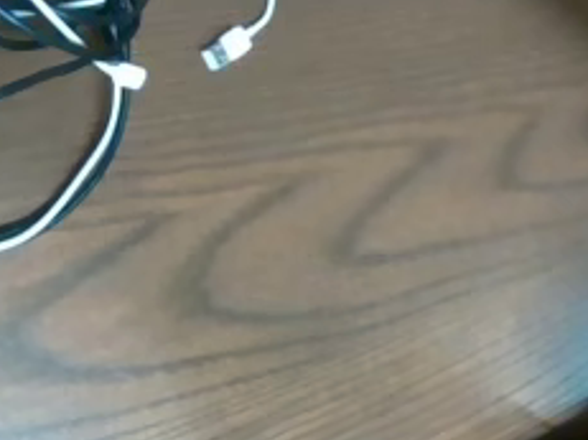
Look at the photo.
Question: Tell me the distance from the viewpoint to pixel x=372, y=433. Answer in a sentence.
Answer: The depth is 0.460 meters.

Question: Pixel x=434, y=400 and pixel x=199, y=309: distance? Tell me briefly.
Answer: About 0.158 meters apart.

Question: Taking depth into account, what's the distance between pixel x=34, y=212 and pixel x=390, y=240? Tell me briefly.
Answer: Roughly 0.208 meters in a straight line.

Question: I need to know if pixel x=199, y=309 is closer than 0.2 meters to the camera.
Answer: no

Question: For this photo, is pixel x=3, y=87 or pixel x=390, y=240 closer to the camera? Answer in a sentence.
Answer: Pretty sure it's pixel x=3, y=87.

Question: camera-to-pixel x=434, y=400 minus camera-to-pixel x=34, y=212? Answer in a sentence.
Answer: I'd say 0.107 meters.

